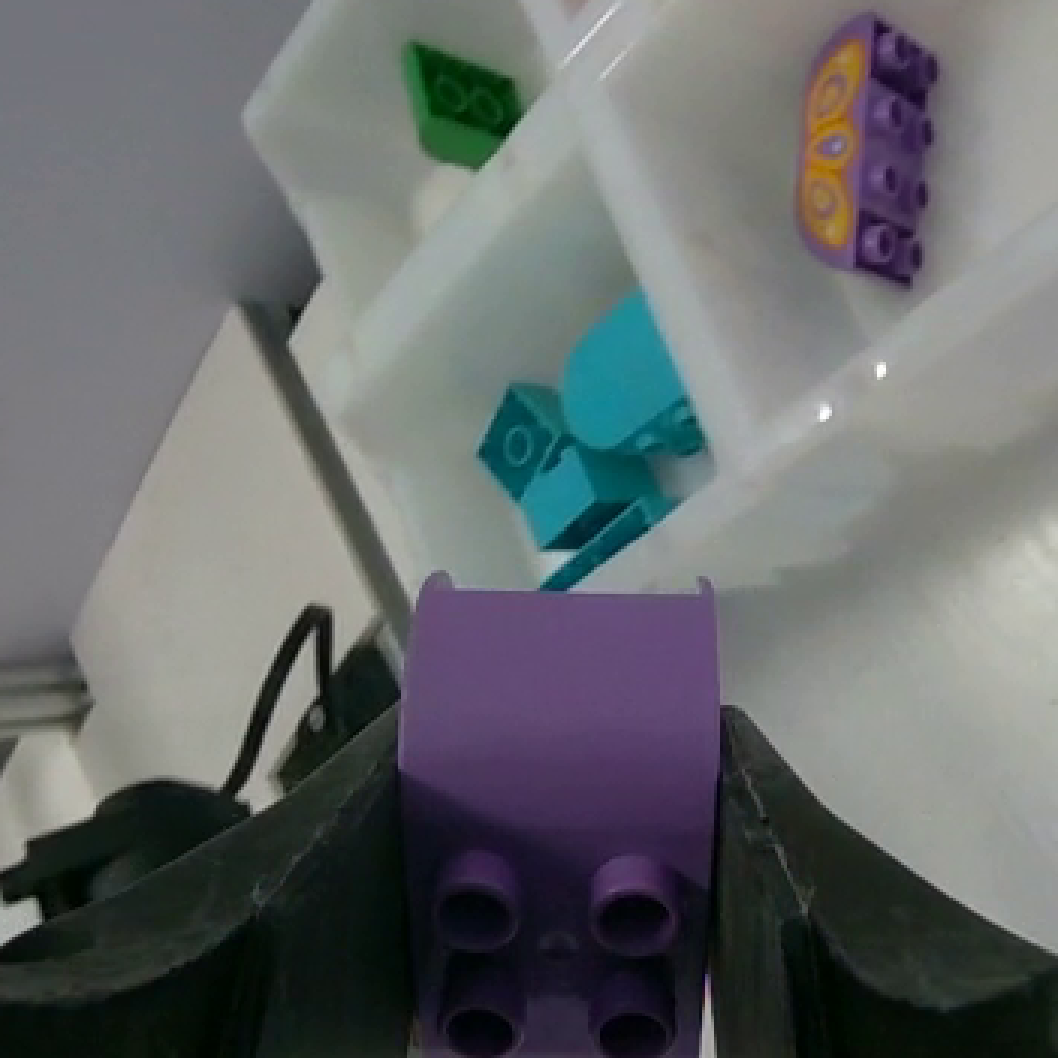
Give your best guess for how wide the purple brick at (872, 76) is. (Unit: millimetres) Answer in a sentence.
Measured across, the purple brick at (872, 76) comes to 34 mm.
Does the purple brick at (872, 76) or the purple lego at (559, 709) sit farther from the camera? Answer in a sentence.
When the purple brick at (872, 76) and the purple lego at (559, 709) are compared by camera distance, the farther is the purple brick.
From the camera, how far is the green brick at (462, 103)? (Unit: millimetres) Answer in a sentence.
From the viewpoint of this photo, the green brick at (462, 103) is 413 mm away.
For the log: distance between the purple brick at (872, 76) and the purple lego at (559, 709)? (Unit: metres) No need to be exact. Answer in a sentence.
The straight-line distance between the purple brick at (872, 76) and the purple lego at (559, 709) is 0.23 m.
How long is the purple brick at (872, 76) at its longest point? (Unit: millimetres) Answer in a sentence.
In real life, the purple brick at (872, 76) is about 62 mm long.
